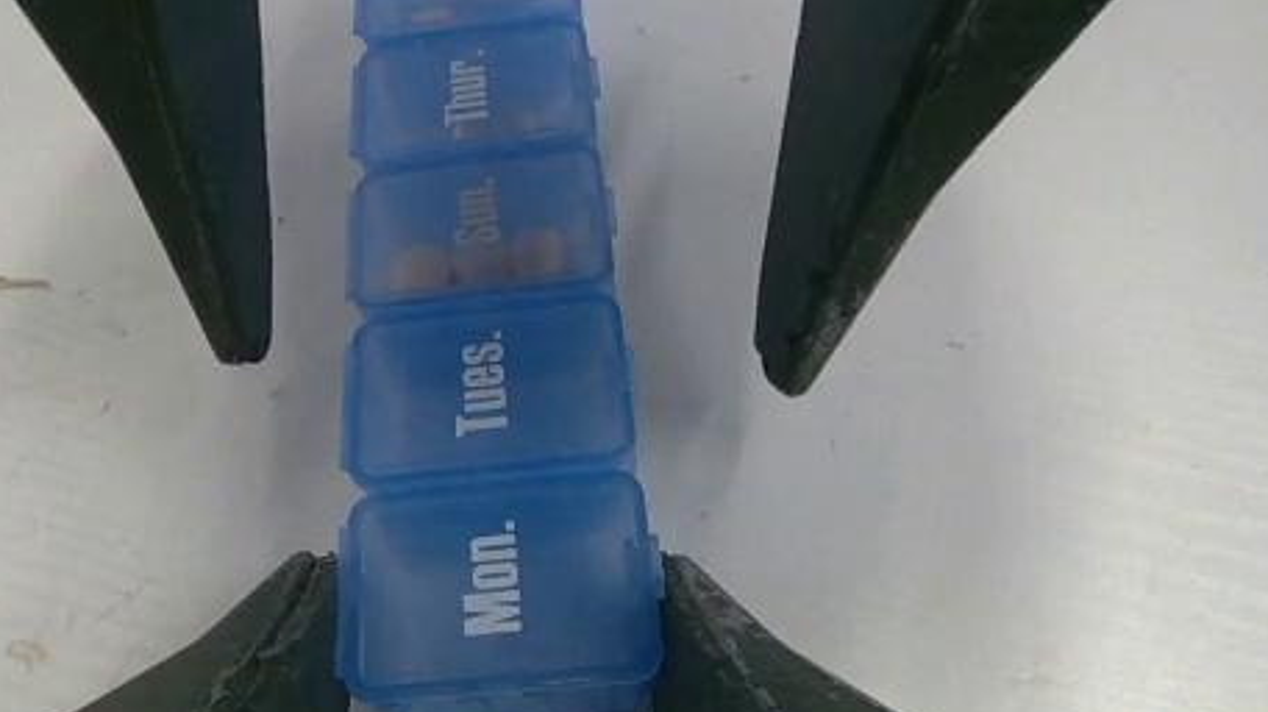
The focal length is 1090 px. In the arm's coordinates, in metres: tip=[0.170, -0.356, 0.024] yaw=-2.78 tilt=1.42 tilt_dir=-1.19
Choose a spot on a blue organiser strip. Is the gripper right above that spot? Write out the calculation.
Blue organiser strip: pixel (496, 549)
Spot straight below the gripper: (502, 582)
Gap right in the picture ~ 0.001 m
Gap up in the picture ~ -0.004 m
Picture right, in the arm's axes = (cos(yaw), sin(yaw)) = (cos(-2.78), sin(-2.78)) = (-0.935, -0.354)
Picture up, in the arm's axes = (-sin(yaw), cos(yaw)) = (0.354, -0.935)
Move = gap right * picture right + gap up * picture up = 0.001 * (-0.935, -0.354) + (-0.004) * (0.354, -0.935) = (-0.002, 0.003) m
Target = tip + move = (0.170, -0.356) + (-0.002, 0.003) = (0.168, -0.353) m
Length of the move = sqrt((-0.002)**2 + 0.003**2) = 0.004 m
Lined up (within 0.02 m)? 0.004 < 0.02, so yes
